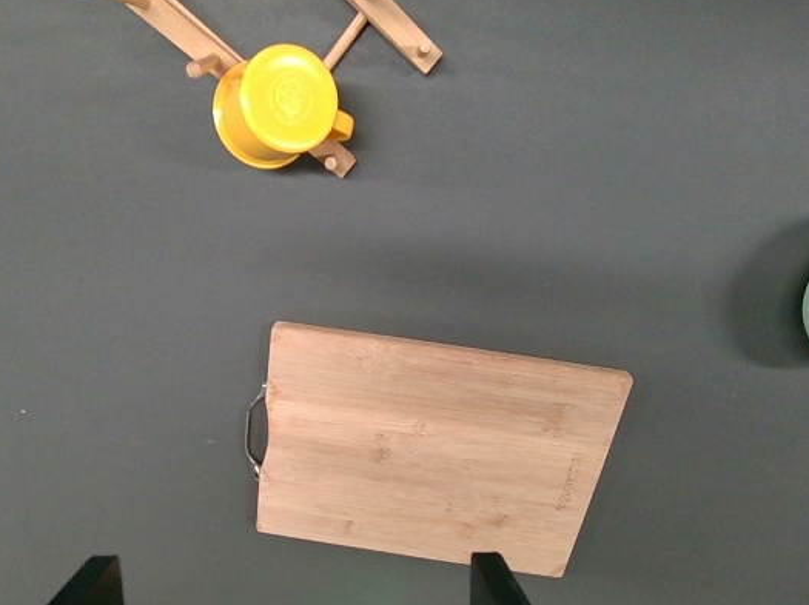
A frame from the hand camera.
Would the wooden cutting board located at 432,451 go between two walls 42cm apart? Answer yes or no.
yes
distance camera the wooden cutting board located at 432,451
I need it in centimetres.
58.6cm
